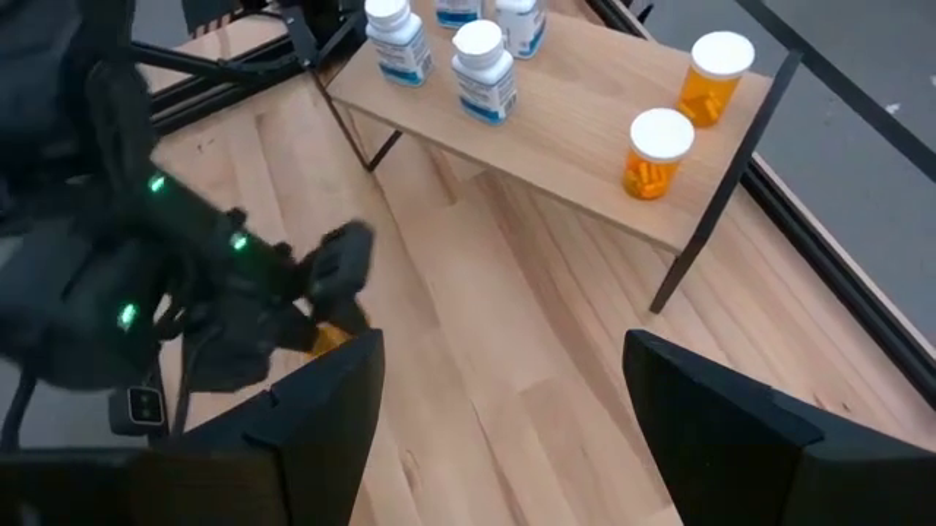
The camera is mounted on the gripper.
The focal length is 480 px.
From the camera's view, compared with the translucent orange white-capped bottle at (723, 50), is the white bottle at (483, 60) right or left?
left

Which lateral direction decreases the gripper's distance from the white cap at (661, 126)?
right

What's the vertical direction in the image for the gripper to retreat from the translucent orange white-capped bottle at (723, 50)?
down

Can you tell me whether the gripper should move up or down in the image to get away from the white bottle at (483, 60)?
down

